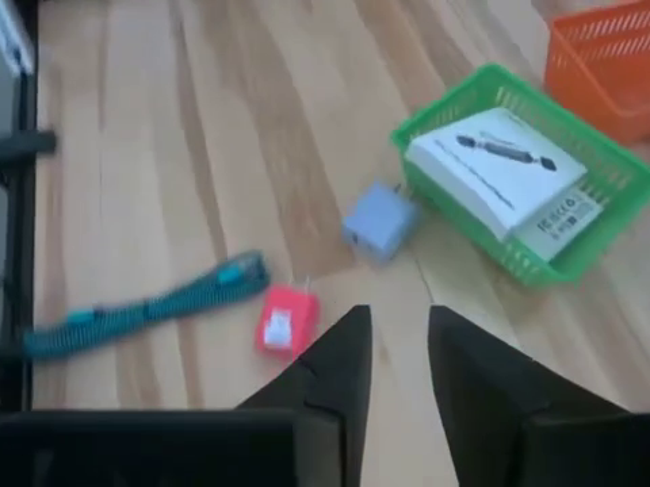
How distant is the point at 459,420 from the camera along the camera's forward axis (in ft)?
0.264

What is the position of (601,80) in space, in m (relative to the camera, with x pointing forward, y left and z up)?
(0.385, -0.256, 0.151)

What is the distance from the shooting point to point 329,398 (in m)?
0.062

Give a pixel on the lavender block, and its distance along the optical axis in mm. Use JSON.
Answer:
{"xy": [379, 221], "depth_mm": 309}

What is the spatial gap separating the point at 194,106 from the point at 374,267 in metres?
0.229

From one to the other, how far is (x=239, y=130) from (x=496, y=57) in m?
0.253

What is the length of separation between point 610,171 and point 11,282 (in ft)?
1.457

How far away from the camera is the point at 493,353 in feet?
0.247

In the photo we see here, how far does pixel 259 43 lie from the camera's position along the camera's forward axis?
1.454 feet

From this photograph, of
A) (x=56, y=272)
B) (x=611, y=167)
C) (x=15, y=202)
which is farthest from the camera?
(x=15, y=202)

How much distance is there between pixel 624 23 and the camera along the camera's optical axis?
0.361 metres

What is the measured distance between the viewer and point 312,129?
1.272 ft

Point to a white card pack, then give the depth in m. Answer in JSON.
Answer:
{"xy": [497, 165], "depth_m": 0.274}

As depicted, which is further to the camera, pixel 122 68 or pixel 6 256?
pixel 122 68

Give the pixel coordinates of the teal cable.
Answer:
[146,314]

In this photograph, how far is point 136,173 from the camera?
0.381m

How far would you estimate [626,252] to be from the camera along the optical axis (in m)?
0.310

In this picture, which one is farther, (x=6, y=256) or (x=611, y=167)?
(x=6, y=256)

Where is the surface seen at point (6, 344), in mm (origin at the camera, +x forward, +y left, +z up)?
(309, 213, -68)

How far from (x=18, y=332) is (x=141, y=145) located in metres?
0.174
